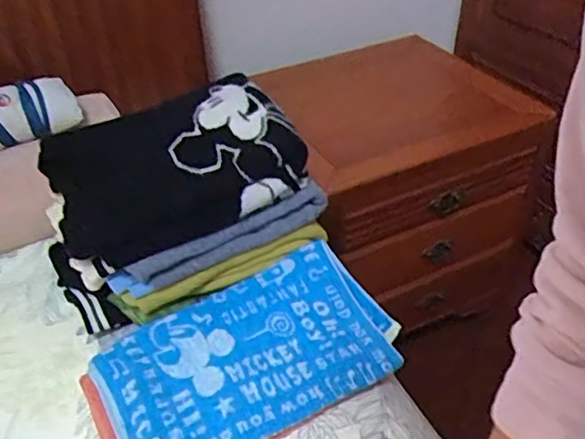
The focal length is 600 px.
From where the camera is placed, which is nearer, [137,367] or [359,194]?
[137,367]

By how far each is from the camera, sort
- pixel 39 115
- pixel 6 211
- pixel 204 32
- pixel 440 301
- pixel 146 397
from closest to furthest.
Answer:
pixel 146 397 < pixel 6 211 < pixel 39 115 < pixel 440 301 < pixel 204 32

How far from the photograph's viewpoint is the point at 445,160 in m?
1.115

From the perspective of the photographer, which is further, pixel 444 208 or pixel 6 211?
pixel 444 208

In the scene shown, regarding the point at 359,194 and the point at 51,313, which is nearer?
the point at 51,313

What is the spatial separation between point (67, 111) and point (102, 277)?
1.515ft

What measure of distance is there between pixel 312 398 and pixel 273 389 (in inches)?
1.72

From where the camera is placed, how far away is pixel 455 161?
1129mm

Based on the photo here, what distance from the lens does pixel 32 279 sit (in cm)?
90.6

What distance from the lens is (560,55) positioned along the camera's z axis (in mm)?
1540

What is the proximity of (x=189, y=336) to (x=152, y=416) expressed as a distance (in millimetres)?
114

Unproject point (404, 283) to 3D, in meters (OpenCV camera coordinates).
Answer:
(0.236, 0.134, 1.276)

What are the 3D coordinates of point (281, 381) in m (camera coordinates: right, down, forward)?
(-0.012, 0.182, 0.678)

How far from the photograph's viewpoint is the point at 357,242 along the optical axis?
1.129 m

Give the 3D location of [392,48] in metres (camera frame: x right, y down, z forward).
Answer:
(0.266, -0.455, 1.605)

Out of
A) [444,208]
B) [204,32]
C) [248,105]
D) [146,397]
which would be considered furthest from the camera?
[204,32]

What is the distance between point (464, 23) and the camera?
166.5 cm

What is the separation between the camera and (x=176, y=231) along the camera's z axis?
2.424ft

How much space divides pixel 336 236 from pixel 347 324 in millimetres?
359

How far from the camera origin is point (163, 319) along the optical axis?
2.463ft

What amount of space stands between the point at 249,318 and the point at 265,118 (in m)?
0.255

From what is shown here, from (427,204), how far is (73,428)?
0.741m

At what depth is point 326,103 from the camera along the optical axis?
4.674 ft
